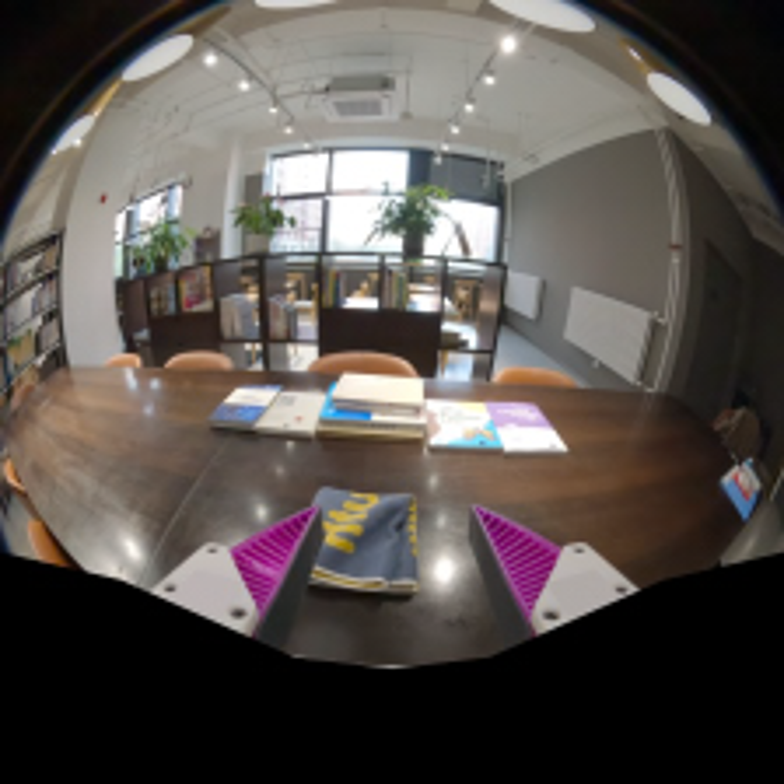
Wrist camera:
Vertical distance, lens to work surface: 43.0 cm
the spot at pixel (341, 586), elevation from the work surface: 1.5 cm
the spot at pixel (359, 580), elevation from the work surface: 2.1 cm
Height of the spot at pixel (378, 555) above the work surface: 2.9 cm
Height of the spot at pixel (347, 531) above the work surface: 6.1 cm
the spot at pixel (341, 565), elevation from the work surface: 2.5 cm
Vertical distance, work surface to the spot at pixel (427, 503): 0.0 cm
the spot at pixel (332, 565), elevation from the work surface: 2.7 cm
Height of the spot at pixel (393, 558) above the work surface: 3.7 cm
